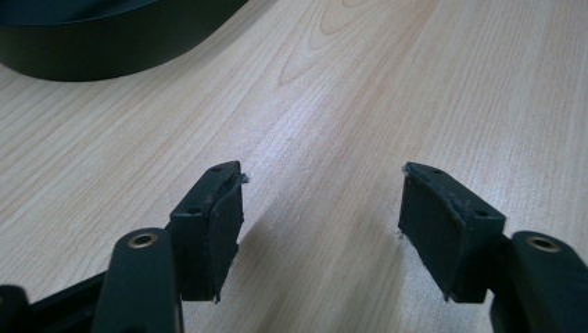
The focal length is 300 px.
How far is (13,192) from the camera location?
124mm

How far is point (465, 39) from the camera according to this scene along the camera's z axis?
0.548 ft

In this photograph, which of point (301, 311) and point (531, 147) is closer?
point (301, 311)

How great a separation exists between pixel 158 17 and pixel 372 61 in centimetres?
10.9

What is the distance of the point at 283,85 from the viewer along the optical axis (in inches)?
5.97

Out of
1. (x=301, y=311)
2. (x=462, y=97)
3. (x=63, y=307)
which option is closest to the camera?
(x=63, y=307)

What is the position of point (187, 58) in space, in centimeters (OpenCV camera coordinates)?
(-5.7, -5.8, 16.2)

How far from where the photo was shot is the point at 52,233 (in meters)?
0.116

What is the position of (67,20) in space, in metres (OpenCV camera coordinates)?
(-0.137, -0.088, 0.180)

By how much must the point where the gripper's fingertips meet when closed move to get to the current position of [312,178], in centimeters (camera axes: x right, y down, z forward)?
(-0.2, -0.3, 1.3)

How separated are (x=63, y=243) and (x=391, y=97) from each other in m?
0.153

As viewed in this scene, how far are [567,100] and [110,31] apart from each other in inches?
8.67

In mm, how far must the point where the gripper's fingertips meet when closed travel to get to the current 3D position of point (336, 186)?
13

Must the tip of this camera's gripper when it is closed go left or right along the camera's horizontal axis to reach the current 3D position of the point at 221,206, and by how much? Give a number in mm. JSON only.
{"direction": "left", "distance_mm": 28}

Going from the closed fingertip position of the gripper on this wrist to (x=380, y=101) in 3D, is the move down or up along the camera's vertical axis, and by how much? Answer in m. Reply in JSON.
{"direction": "up", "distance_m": 0.039}

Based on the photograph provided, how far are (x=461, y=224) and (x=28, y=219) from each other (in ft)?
0.499

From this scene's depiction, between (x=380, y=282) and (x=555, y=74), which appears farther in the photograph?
(x=555, y=74)

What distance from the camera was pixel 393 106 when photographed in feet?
0.474

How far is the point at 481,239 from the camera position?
6.5 centimetres

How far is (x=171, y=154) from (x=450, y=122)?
0.128 metres

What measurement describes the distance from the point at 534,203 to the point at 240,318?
0.122 meters

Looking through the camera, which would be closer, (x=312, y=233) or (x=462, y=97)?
(x=312, y=233)

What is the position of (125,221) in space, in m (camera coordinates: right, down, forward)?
(-0.066, 0.021, 0.118)

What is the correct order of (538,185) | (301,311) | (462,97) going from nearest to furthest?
(301,311) → (538,185) → (462,97)

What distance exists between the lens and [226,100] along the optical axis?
0.147 metres

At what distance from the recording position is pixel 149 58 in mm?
155

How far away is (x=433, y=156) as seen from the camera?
0.131 m
